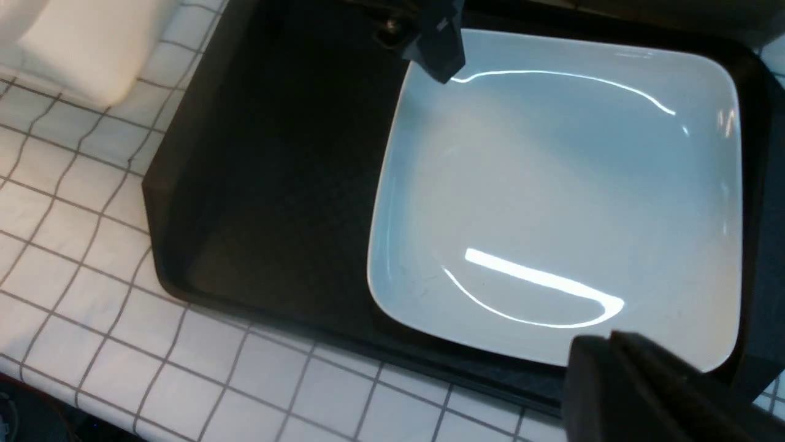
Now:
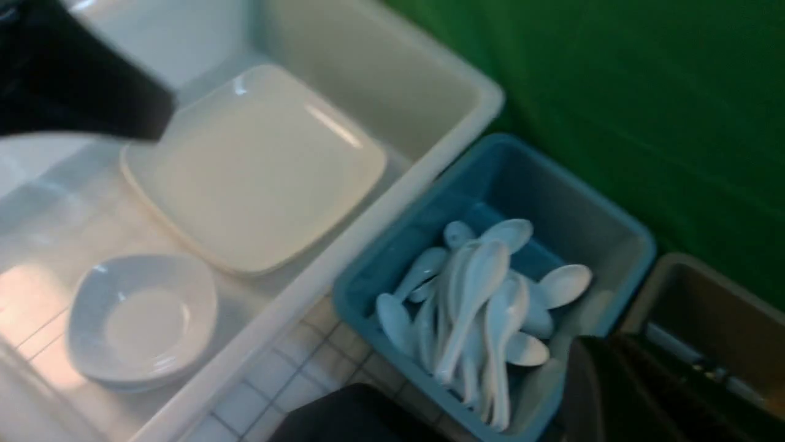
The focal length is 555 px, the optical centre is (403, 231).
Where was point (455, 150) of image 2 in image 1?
out of view
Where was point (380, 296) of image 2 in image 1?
out of view
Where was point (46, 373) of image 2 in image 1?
out of view
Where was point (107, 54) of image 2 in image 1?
moved
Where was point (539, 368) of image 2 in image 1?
out of view
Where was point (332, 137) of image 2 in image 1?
out of view
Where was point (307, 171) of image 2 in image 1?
out of view
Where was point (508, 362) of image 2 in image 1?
out of view
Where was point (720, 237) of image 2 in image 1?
out of view
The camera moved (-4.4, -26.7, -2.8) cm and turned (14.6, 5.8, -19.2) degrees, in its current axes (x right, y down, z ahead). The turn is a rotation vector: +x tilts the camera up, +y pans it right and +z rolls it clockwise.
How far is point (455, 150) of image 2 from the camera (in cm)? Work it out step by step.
In image 1: out of view, so can't triangulate
Depth ≈ 54.1 cm
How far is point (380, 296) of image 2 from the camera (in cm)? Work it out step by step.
In image 1: out of view, so can't triangulate
Depth ≈ 54.9 cm
